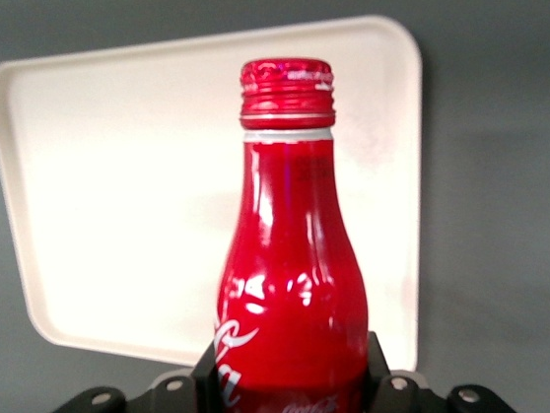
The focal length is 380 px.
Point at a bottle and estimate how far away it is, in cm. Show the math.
Location: (293, 314)
Opposite edges: (228, 256), (354, 256)
Apparent span = 354 − 228 = 126 px
True span ≈ 3.8 cm
Depth = focal length × true span ÷ apparent span = 380 × 3.8 ÷ 126 = 11.5 cm
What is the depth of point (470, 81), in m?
0.246
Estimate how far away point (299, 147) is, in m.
0.103
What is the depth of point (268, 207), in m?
0.106
